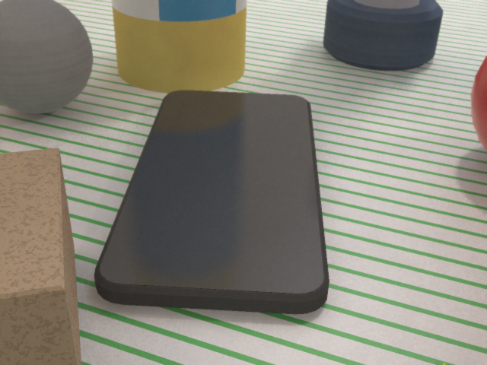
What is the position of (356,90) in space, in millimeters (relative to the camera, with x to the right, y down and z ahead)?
(64, -52, 344)

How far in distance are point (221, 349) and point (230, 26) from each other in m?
0.201

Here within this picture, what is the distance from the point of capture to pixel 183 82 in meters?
0.330

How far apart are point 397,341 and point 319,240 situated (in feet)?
0.144

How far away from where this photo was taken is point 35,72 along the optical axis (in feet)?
0.900

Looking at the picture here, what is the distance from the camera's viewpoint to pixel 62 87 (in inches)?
11.23

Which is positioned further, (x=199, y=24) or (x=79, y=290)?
(x=199, y=24)

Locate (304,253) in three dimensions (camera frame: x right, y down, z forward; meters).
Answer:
(0.021, 0.024, 0.203)

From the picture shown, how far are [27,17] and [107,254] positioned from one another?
0.133m

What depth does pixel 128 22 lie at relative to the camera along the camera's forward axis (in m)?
0.322

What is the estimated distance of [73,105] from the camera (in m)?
0.317

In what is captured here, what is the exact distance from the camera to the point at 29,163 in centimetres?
18.4

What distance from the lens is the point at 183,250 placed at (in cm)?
20.3

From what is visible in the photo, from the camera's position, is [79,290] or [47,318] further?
[79,290]

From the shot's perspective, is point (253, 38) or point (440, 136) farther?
point (253, 38)

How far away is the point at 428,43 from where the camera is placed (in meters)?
0.368

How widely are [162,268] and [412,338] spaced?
0.262 ft
